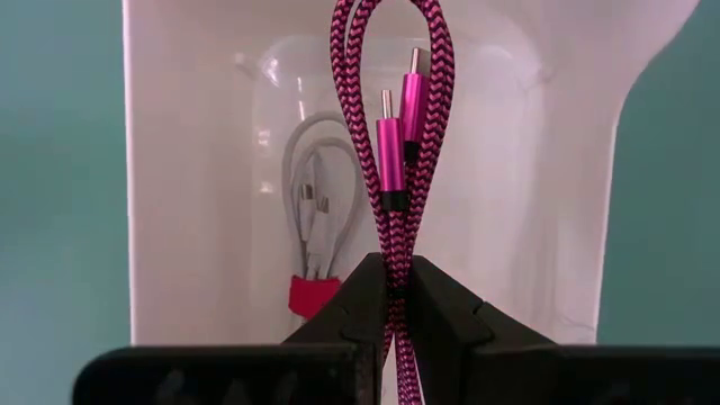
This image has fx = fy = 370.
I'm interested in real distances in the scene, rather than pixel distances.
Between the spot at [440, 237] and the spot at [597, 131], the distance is 2.8 inches.
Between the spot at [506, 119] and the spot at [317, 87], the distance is 3.0 inches.
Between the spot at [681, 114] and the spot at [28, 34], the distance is 9.8 inches.
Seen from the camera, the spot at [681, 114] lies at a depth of 5.6 inches.
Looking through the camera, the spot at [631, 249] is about 5.8 inches away.
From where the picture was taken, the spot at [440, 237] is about 5.8 inches away.
